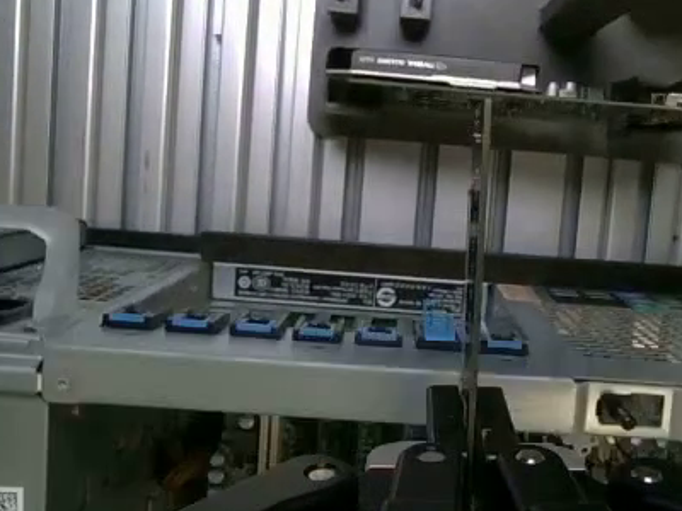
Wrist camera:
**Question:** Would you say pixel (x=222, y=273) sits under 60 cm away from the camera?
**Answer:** Yes.

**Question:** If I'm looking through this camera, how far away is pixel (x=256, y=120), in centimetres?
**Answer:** 36.1 cm.

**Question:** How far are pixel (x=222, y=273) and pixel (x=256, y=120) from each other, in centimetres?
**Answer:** 8.3 cm.

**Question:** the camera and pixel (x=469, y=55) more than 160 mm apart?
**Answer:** Yes.

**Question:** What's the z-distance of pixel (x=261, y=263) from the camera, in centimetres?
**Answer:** 35.5 cm.

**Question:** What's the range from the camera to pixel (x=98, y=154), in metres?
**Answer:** 0.369 m.

